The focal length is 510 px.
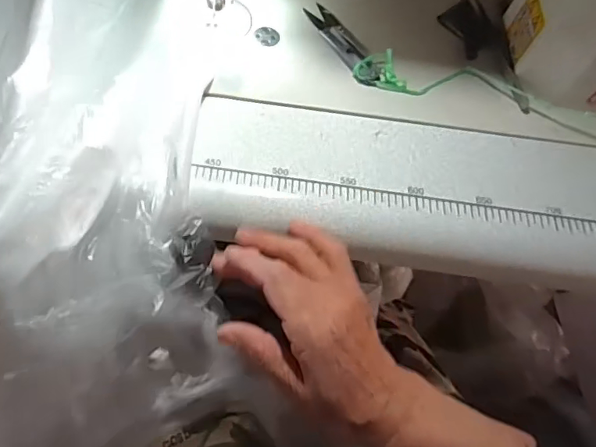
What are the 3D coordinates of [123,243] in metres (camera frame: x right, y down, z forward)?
(-0.123, 0.014, 0.355)

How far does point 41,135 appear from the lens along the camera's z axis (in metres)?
0.312

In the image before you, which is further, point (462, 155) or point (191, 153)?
point (462, 155)

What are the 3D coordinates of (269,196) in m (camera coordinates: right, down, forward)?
(-0.021, -0.020, 0.367)

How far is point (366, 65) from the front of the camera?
1.370 feet

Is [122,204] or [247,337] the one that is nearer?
[247,337]

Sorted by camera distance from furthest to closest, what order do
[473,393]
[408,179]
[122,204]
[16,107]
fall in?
[473,393] > [408,179] > [122,204] > [16,107]

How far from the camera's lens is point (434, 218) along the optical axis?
0.379 meters

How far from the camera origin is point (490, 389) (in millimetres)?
878

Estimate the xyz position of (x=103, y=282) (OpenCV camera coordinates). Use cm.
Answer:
(-13.5, 4.0, 35.1)

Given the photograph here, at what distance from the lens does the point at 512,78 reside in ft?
1.425

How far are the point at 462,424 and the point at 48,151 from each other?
30.3cm

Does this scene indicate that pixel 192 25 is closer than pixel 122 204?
No

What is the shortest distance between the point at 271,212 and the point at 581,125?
0.842 ft

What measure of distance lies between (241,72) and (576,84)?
0.256 metres

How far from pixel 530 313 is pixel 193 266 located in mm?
738

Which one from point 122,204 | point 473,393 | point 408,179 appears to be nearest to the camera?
point 122,204

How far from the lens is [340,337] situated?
1.014ft

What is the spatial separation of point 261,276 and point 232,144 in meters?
0.114

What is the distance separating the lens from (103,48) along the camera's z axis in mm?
344

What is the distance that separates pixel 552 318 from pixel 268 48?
0.706 metres

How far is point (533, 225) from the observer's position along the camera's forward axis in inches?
15.24

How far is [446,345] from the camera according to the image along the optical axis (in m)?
0.973
